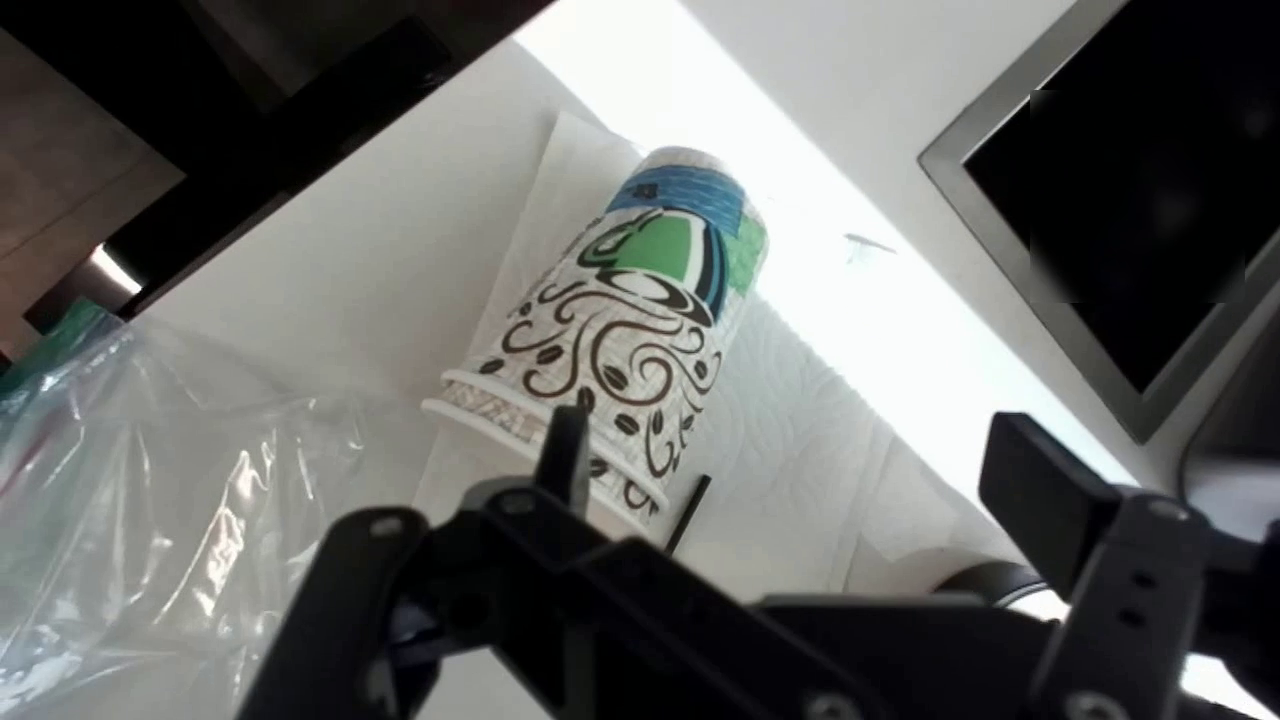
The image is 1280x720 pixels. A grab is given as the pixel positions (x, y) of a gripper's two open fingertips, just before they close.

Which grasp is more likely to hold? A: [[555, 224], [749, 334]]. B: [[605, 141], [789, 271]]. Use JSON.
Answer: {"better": "A", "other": "off_balance"}

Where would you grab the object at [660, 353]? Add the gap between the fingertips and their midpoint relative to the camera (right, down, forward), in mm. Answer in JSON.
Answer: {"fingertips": [[527, 244], [740, 379]], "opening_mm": 88, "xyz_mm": [-3, -17, 255]}

